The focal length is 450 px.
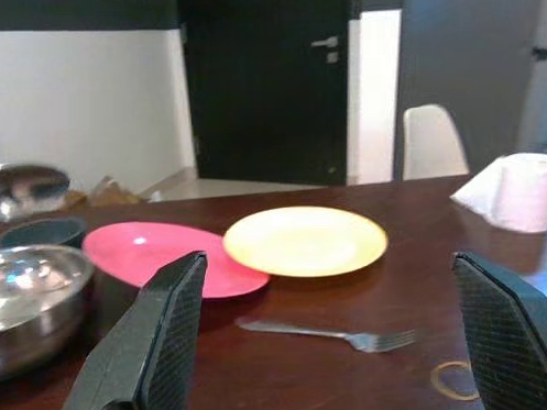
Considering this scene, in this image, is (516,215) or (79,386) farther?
(516,215)

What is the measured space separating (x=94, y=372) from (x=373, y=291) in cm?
41.7

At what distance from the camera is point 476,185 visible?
2.258 ft

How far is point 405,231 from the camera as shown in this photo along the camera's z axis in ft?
1.948

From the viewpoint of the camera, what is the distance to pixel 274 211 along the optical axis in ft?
2.133

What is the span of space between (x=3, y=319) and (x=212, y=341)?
184 millimetres

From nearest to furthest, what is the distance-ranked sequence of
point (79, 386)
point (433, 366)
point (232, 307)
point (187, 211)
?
point (79, 386)
point (433, 366)
point (232, 307)
point (187, 211)

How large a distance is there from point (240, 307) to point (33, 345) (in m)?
0.186

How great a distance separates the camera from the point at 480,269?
9.2 cm

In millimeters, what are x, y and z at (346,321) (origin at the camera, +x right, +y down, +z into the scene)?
(68, 109, 412)

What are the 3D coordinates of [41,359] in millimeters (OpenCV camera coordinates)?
(-182, 122, 349)

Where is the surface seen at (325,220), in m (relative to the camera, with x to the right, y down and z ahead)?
(0.073, 0.022, 0.623)

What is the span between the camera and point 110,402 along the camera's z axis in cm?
6.4

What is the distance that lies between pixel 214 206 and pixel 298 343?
416mm

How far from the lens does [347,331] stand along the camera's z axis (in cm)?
39.7

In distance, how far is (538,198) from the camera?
58.9 centimetres

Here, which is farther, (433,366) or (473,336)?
(433,366)

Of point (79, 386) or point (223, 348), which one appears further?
point (223, 348)

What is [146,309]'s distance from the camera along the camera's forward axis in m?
0.081

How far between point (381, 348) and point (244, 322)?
12.8 cm

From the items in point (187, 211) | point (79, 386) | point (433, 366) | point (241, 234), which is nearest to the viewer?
point (79, 386)

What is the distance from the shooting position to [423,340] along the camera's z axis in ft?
1.231

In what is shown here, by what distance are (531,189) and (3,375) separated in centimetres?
63.7
